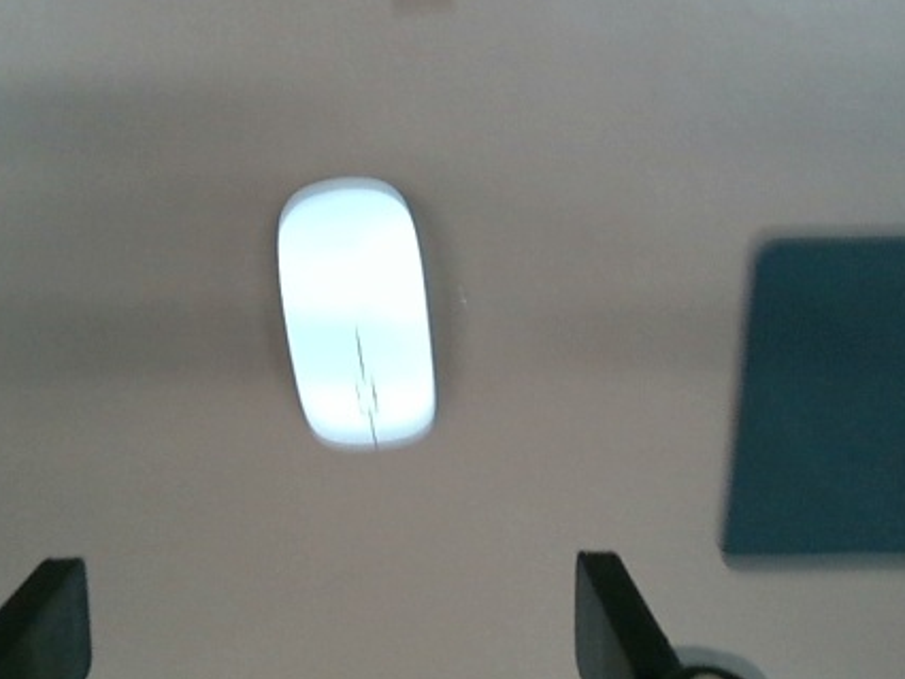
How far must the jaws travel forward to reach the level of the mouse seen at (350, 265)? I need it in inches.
6.8 inches
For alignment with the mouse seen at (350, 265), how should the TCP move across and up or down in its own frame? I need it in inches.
left: 0.2 inches and up: 1.8 inches
